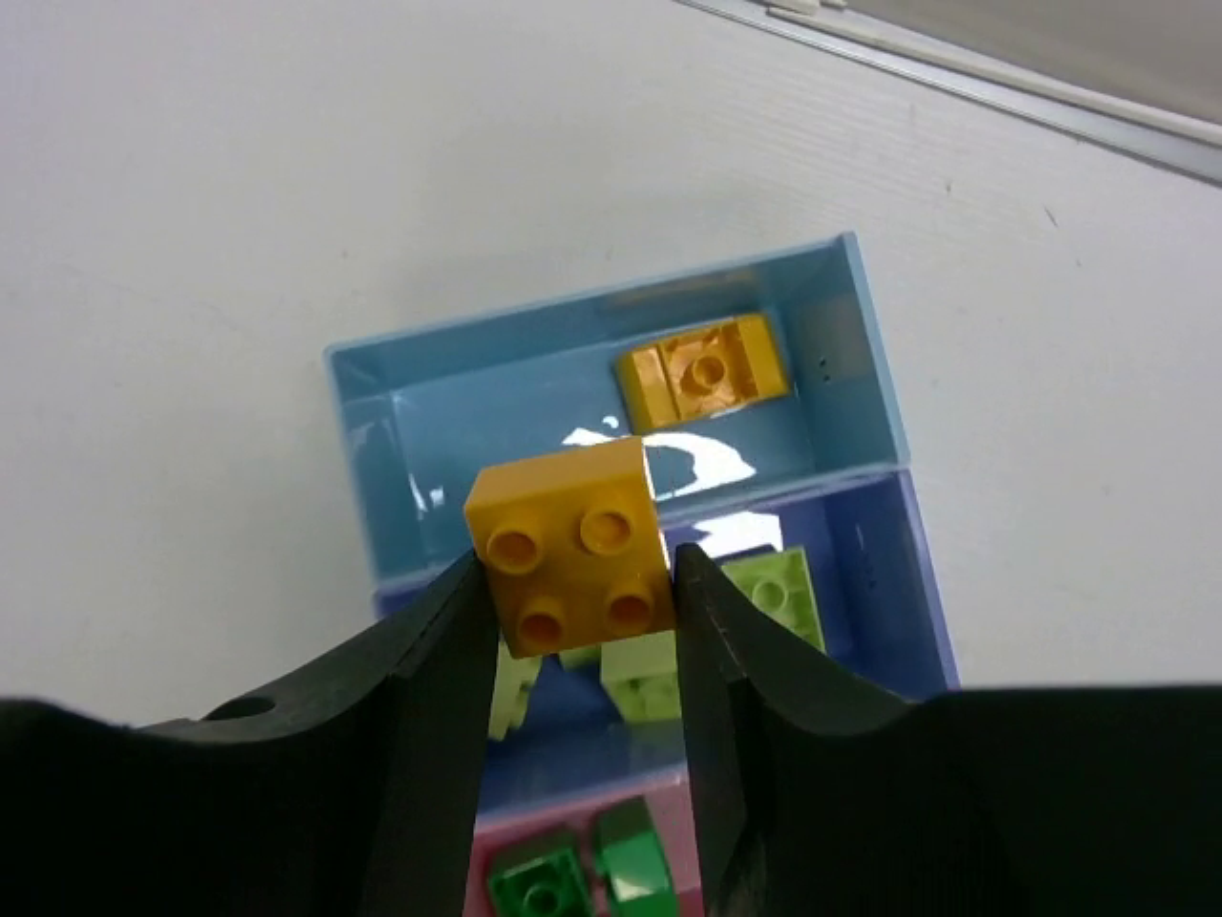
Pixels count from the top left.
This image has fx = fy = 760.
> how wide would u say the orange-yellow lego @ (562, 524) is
3.0 centimeters.
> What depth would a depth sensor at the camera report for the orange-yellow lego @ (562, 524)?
12.7 centimeters.
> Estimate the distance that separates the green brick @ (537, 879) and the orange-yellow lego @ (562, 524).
19.8 centimeters.
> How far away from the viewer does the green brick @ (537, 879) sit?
26.8 centimeters.
